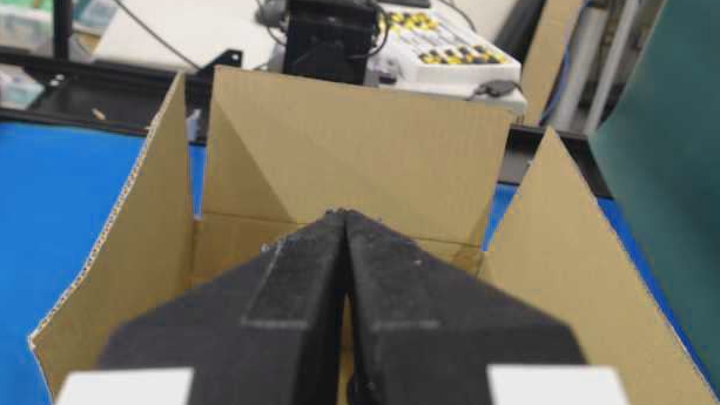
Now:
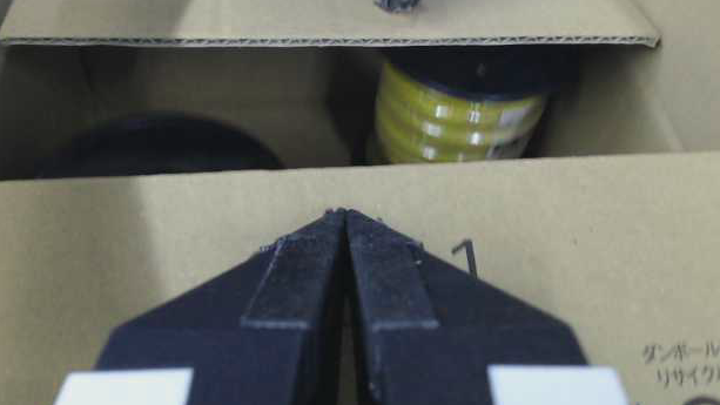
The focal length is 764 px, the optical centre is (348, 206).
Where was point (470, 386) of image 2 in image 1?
on the gripper
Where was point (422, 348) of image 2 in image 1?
on the gripper
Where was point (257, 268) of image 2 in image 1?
on the gripper
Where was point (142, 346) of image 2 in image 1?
on the gripper
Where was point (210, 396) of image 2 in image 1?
on the gripper
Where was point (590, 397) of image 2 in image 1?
on the gripper
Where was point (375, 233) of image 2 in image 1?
on the gripper
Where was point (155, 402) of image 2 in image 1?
on the gripper
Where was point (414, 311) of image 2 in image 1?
on the gripper
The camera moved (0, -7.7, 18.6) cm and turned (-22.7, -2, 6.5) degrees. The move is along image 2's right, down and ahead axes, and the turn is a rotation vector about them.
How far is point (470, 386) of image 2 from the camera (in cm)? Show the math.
In image 1: it moves with the camera, so can't triangulate
Estimated depth ~ 8.1 cm
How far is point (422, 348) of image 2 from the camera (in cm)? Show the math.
In image 1: it moves with the camera, so can't triangulate
Estimated depth ~ 8.9 cm
